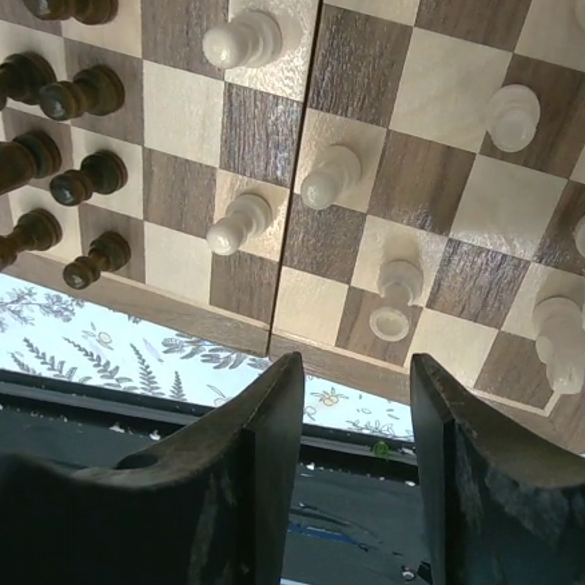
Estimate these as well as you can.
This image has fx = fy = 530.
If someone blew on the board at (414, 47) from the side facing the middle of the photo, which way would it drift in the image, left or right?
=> Right.
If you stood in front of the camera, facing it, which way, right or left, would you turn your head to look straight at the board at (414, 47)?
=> Left.
